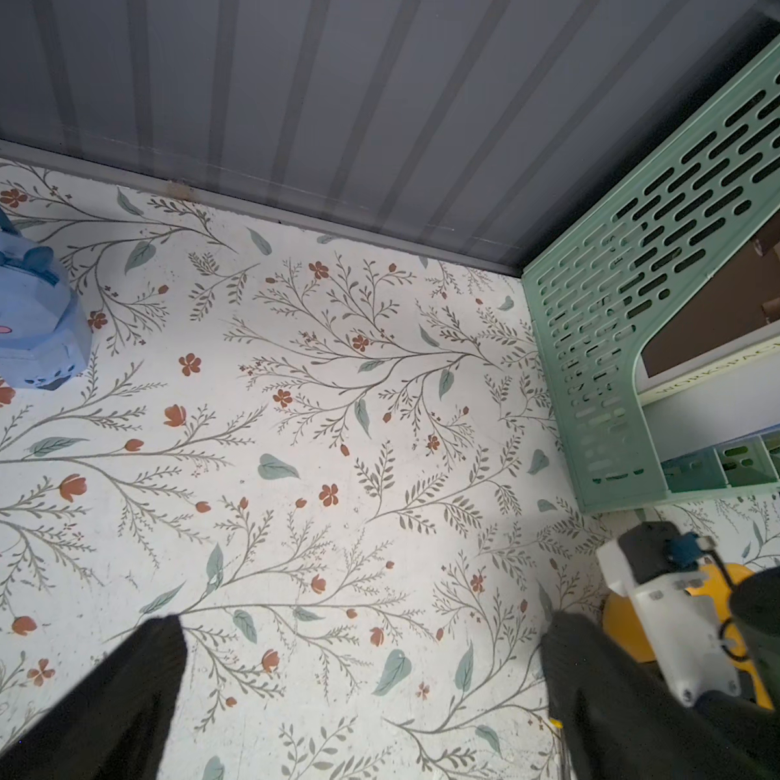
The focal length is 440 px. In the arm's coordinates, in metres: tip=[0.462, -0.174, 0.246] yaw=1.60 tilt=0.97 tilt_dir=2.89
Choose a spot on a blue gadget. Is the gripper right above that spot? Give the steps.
Blue gadget: at (13, 318)
Where the gripper would land: (232, 621)
Error right in the picture: about -0.135 m
Error up in the picture: about 0.134 m
Picture right, in the arm's axes = (cos(yaw), sin(yaw)) = (cos(1.60), sin(1.60)) = (-0.029, 1.000)
Picture up, in the arm's axes = (-sin(yaw), cos(yaw)) = (-1.000, -0.029)
Move = error right * picture right + error up * picture up = -0.135 * (-0.029, 1.000) + 0.134 * (-1.000, -0.029) = (-0.130, -0.139) m
Goal = tip + move = (0.462, -0.174) + (-0.130, -0.139) = (0.332, -0.313) m
Distance to move = sqrt((-0.130)^2 + (-0.139)^2) = 0.190 m
Lined up (within 0.02 m)? 0.190 >= 0.02, so no
